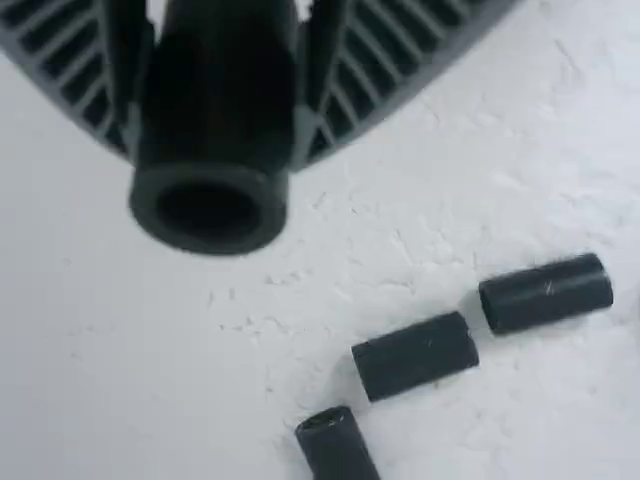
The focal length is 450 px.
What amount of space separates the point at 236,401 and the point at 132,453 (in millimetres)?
67

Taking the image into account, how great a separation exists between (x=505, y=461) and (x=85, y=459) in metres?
0.239

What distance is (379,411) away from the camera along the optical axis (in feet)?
0.847

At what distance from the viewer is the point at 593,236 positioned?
260mm

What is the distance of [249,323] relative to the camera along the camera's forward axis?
0.888 feet

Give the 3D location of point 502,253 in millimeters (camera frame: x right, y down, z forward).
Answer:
(109, 12, 263)

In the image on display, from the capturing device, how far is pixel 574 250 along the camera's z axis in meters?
0.259

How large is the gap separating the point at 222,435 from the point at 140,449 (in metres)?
0.049

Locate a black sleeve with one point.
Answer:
(211, 161)

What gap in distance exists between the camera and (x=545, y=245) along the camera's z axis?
0.261 meters

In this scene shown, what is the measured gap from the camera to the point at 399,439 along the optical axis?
0.256 m

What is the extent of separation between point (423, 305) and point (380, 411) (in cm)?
6.5

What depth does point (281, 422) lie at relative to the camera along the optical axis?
26.1cm

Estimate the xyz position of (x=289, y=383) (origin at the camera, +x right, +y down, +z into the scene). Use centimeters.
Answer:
(-1.4, 8.8, 26.4)

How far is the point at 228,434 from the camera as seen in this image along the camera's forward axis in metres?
0.263
